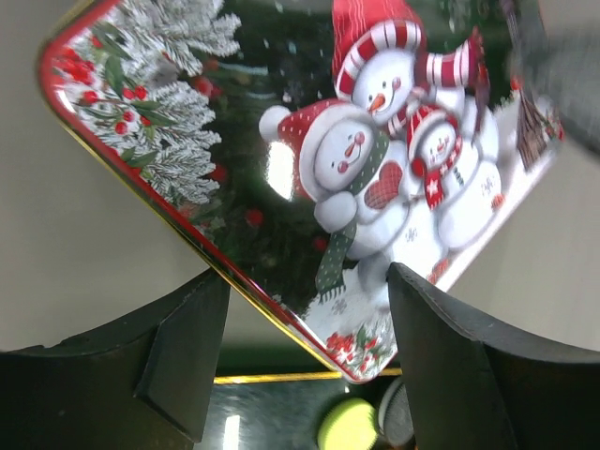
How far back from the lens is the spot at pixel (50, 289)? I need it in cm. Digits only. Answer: 14.8
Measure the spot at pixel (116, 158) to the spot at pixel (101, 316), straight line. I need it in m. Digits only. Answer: 0.097
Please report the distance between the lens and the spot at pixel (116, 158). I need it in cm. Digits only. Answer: 9.4
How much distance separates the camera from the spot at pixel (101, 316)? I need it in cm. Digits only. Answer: 16.0
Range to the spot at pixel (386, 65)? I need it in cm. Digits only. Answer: 12.1
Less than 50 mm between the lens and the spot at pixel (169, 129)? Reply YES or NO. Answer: NO
